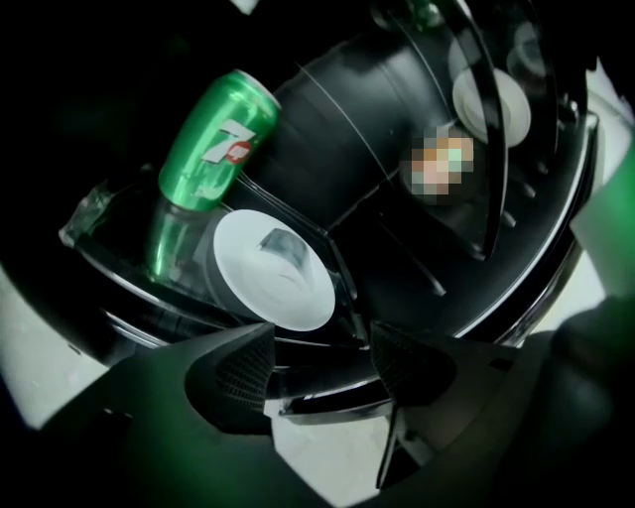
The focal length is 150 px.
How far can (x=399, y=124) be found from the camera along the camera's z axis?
0.20 meters

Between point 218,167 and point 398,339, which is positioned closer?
point 398,339

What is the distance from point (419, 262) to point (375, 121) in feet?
0.77

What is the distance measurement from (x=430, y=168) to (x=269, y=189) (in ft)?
0.87

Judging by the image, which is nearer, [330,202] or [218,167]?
[218,167]

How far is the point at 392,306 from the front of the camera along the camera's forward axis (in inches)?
7.49

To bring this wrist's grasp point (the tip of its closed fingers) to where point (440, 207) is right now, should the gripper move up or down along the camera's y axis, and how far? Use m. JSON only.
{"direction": "up", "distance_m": 0.122}

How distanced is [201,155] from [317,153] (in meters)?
0.20

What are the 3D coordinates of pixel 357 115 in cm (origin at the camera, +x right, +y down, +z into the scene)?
(5.9, -21.6, 18.2)

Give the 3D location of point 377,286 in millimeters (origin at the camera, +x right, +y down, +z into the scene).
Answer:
(89, 52, 219)

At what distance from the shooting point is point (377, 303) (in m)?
0.21

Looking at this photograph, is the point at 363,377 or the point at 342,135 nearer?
the point at 363,377

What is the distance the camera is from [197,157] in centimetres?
7.5

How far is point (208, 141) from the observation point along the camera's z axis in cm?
7.1

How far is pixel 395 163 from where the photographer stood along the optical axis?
0.25m

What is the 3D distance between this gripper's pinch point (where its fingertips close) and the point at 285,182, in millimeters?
250

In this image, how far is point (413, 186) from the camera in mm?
184

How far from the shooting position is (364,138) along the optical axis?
212 mm

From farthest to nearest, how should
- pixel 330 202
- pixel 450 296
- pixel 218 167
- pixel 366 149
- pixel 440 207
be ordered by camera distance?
pixel 330 202 → pixel 366 149 → pixel 440 207 → pixel 450 296 → pixel 218 167

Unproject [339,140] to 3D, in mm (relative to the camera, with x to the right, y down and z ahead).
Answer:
(33, -185, 211)

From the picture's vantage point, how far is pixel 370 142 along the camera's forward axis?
0.715 feet

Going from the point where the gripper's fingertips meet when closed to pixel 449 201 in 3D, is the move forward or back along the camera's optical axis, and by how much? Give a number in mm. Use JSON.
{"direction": "forward", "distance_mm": 61}

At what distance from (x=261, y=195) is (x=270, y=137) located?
0.332ft

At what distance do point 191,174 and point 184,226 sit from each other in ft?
0.16

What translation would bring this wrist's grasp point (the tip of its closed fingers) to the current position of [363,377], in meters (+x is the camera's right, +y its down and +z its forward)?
(0.051, 0.114, 0.053)

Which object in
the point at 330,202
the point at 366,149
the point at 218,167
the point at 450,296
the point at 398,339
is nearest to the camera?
the point at 398,339

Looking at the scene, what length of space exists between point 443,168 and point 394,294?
18.7 cm
